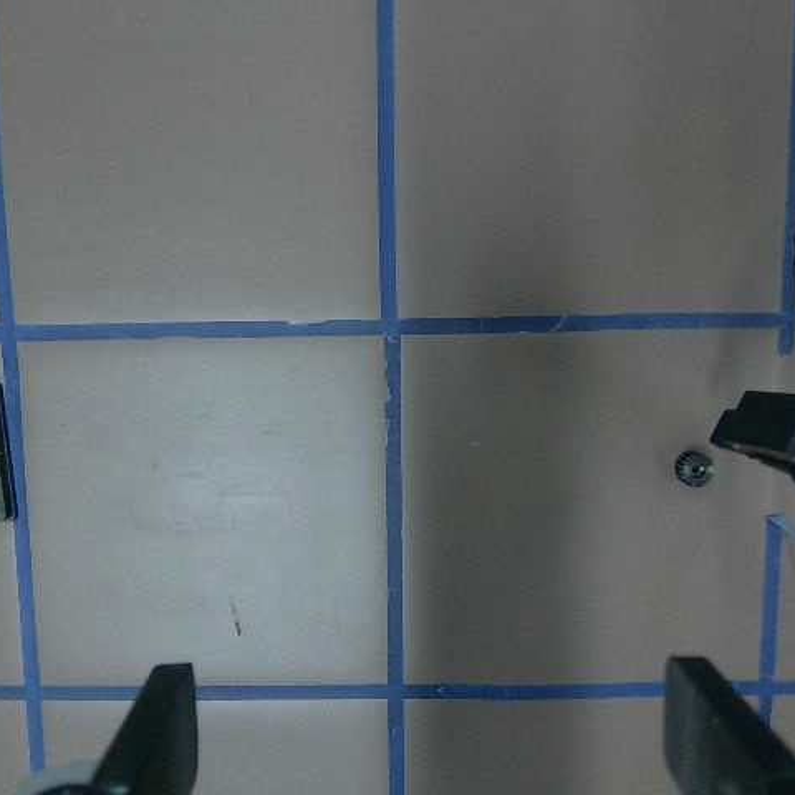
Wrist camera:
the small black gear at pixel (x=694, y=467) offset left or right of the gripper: Right 19 cm
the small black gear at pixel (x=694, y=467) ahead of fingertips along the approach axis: 32 cm
